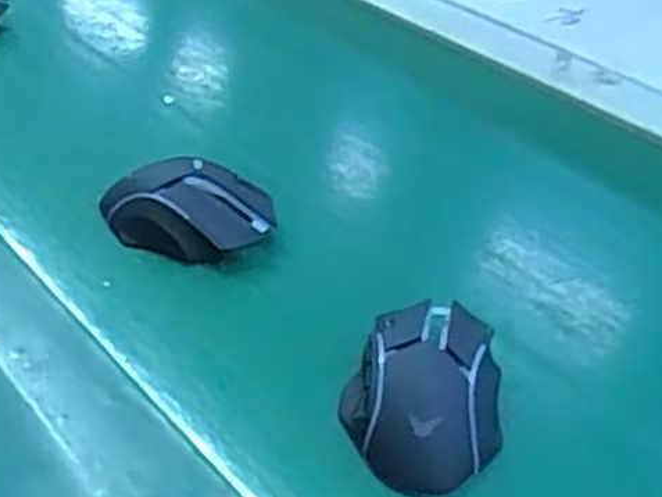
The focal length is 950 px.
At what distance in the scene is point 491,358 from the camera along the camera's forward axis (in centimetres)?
50.1

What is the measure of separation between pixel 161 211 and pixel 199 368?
0.370 ft

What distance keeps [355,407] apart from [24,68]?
46.3 cm

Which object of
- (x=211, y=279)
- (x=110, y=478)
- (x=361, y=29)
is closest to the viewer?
(x=110, y=478)

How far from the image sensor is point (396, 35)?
0.83 meters

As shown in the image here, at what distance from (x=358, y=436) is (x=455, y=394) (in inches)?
2.03

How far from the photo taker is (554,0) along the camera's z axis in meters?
0.87

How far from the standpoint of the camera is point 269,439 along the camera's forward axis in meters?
0.48

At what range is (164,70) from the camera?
79.9cm

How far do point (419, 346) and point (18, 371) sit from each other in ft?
0.70

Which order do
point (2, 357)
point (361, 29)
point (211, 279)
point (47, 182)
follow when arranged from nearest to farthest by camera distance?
point (2, 357) → point (211, 279) → point (47, 182) → point (361, 29)

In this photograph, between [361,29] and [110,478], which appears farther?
[361,29]

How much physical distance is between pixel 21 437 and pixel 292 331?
0.16m

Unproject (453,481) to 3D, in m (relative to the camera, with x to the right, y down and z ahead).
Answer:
(0.058, 0.111, 0.451)

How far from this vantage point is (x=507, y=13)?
84.8 centimetres

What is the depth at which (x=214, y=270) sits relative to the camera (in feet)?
1.87

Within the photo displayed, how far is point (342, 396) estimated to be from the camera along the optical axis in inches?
19.26

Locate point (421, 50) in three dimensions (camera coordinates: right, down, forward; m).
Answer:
(0.072, -0.161, 0.809)

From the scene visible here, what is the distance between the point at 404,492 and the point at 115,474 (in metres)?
0.14

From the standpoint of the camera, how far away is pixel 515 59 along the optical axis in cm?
78.4

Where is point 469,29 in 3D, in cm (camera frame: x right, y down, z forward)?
(11.4, -18.1, 82.8)

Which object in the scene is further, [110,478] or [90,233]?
[90,233]

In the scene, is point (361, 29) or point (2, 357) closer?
point (2, 357)
